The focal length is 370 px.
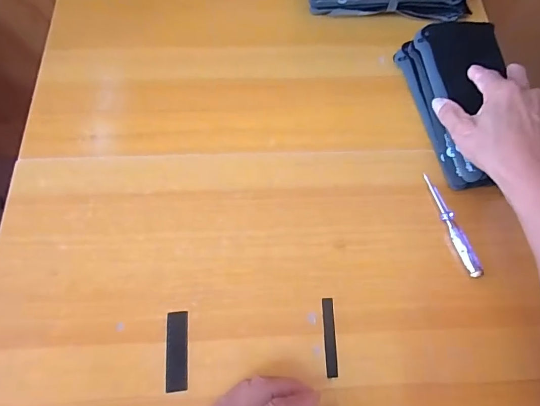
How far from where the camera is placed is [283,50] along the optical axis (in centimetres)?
54.1

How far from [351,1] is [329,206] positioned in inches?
11.09

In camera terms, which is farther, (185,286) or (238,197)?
(238,197)

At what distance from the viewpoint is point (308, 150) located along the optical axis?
1.410 ft

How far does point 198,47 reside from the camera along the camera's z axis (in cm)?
54.5

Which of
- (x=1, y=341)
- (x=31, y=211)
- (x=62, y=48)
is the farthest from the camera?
(x=62, y=48)

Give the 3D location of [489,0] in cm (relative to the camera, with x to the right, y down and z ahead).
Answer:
(35.4, -32.4, 60.8)

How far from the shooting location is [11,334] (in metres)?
0.343

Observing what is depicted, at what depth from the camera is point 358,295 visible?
1.214ft

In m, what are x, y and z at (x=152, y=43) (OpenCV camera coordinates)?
(-0.164, -0.221, 0.528)

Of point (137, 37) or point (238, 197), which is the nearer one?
point (238, 197)

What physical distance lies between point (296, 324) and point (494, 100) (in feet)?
0.941

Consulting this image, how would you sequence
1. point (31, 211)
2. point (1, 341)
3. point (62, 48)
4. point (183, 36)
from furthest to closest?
1. point (183, 36)
2. point (62, 48)
3. point (31, 211)
4. point (1, 341)

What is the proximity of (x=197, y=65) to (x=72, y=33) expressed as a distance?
0.161 meters

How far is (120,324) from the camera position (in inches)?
13.82

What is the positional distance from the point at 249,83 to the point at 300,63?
0.077m

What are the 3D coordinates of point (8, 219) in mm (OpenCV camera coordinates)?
(-274, 18, 393)

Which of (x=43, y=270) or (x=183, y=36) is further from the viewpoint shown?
(x=183, y=36)

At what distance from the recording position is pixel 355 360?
348mm

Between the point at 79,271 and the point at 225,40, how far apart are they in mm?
371

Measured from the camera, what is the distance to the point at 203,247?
389mm

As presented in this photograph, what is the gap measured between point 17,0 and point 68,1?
5.92 inches

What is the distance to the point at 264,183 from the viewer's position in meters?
0.417
